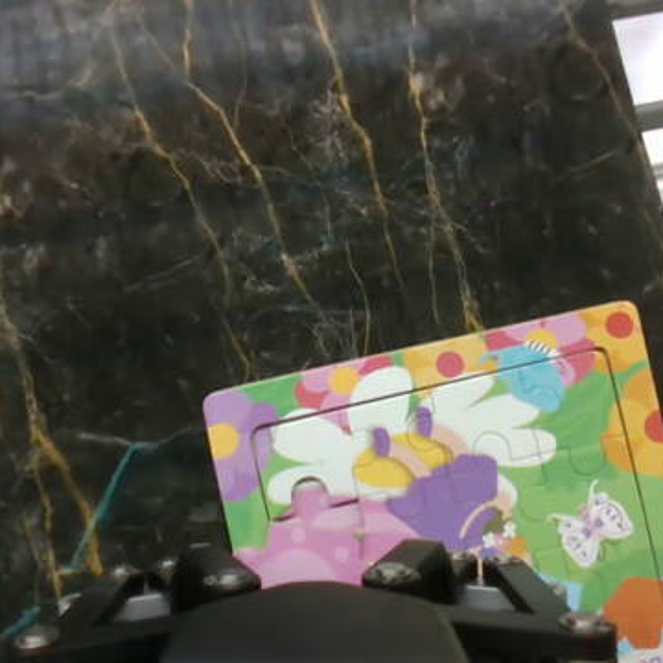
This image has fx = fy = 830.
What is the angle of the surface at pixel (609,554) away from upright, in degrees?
90
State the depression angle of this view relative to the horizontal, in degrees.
86
